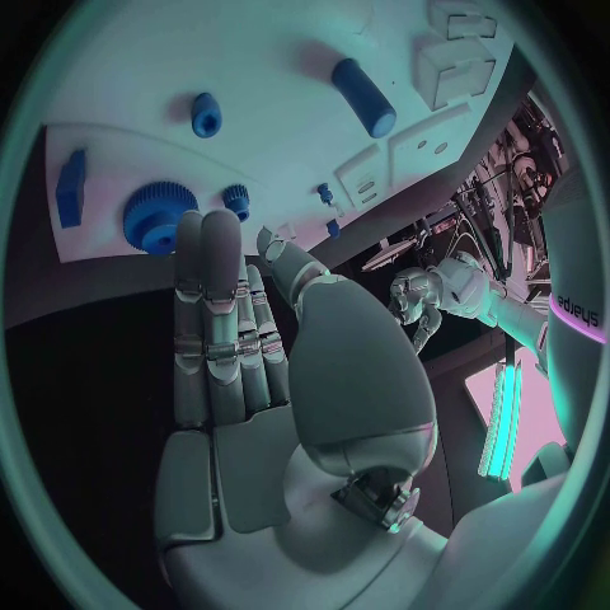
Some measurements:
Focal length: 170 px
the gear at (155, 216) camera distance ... 8.7 centimeters.
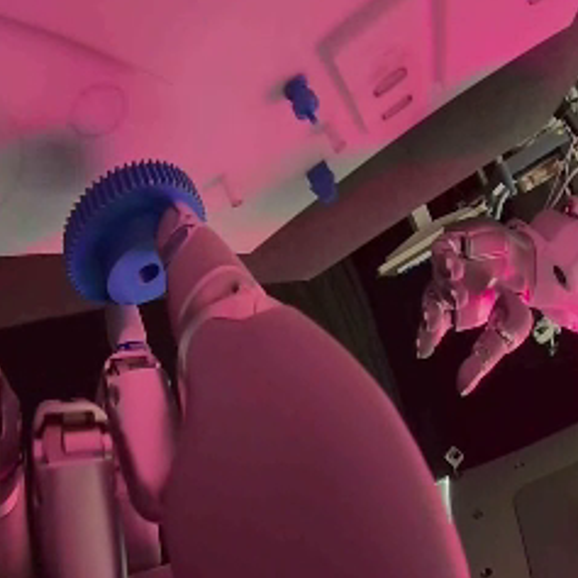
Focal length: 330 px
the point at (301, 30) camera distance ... 14.1 centimeters.
